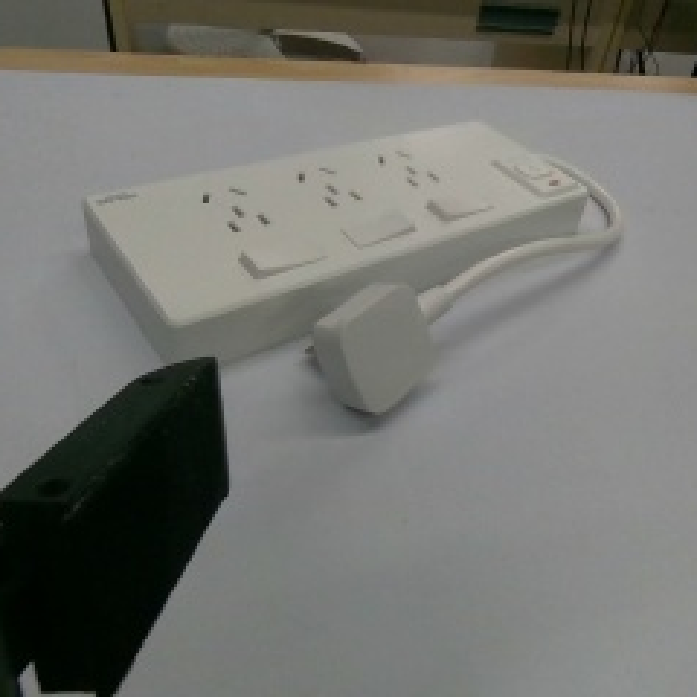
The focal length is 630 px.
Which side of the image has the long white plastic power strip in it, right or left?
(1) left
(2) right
(1)
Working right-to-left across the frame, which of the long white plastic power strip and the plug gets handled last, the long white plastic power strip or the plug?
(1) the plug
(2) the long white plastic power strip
(2)
